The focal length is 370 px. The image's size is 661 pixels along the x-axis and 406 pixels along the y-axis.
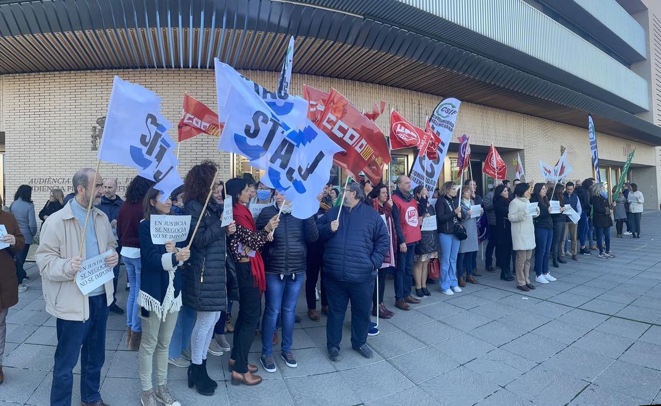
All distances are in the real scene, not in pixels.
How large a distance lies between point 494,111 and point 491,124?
607 millimetres

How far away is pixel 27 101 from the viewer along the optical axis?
9.36 metres

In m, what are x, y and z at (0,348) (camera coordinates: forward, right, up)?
(3.60, -3.23, -1.42)

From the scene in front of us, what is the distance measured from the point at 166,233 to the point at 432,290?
17.5 ft

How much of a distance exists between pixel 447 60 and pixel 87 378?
396 inches

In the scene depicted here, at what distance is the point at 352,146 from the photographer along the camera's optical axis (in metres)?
4.52

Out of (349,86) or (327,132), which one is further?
(349,86)

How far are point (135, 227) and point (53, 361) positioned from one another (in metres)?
1.72

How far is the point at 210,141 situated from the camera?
9.38 metres

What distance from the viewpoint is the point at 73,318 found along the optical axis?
2.88 metres

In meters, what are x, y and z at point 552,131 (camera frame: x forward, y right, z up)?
(17.00, 10.17, 3.30)

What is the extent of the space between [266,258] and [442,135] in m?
4.24

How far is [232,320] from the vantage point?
5.41 metres

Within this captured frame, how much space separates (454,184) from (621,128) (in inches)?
713

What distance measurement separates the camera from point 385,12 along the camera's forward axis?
8.89 m

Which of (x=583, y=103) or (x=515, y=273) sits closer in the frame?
(x=515, y=273)

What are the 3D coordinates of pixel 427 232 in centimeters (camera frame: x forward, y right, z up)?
(658, 173, -53)

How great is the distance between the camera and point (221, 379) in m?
3.83

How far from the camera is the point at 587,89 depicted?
705 inches

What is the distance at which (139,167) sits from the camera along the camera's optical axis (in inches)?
123

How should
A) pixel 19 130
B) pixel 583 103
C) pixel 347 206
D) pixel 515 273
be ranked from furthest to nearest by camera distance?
pixel 583 103 > pixel 19 130 > pixel 515 273 > pixel 347 206

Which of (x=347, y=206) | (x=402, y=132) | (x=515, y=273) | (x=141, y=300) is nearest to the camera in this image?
(x=141, y=300)
